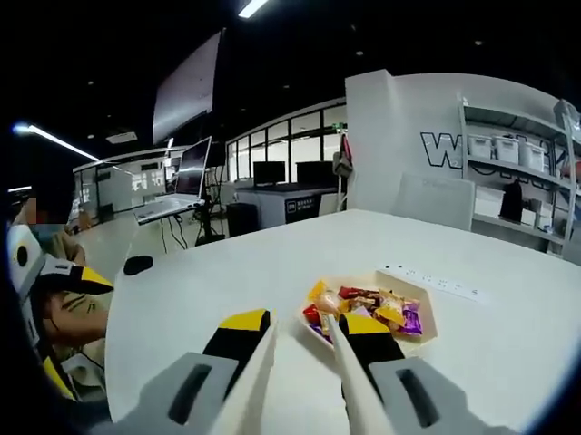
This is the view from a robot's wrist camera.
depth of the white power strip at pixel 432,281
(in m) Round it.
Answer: 0.34
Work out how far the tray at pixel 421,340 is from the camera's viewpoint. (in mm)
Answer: 188
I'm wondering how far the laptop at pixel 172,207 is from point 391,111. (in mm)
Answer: 2626
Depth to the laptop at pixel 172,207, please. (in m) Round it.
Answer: 0.58
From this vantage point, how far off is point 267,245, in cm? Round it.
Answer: 58
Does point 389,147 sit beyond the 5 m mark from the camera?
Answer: no
